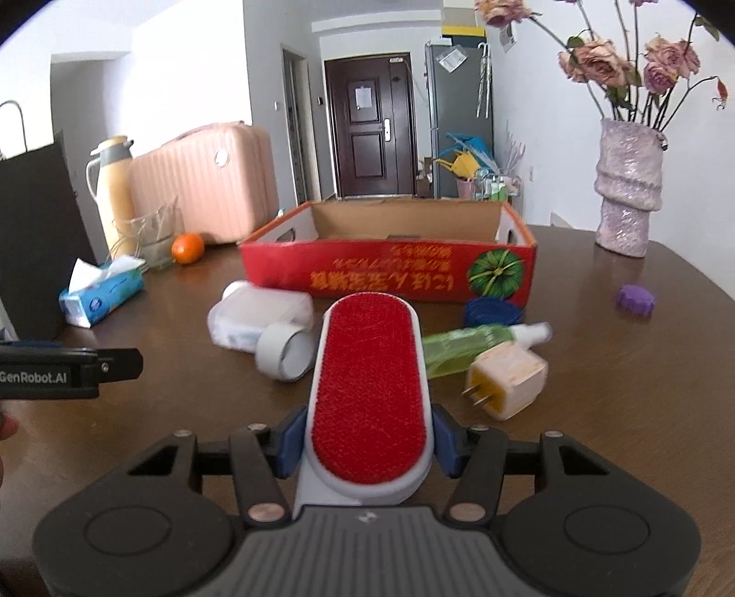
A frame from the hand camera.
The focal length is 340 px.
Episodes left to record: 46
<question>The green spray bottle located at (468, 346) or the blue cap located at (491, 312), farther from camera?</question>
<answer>The blue cap.</answer>
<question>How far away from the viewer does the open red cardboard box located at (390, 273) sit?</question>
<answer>35.1 centimetres.</answer>
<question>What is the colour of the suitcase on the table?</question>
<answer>The suitcase is pink.</answer>
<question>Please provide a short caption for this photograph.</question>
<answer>A gripper positioned at a cluttered table in a white-walled room.</answer>
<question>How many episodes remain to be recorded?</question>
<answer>There are 46 episodes left to record.</answer>
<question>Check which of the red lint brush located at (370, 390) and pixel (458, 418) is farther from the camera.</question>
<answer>Pixel (458, 418).</answer>
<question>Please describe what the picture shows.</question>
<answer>The picture shows a gripper in front of a brown table that holds a lint brush, a plug adapter, an open cardboard box, a suitcase, a vase of flowers and several other household items.</answer>
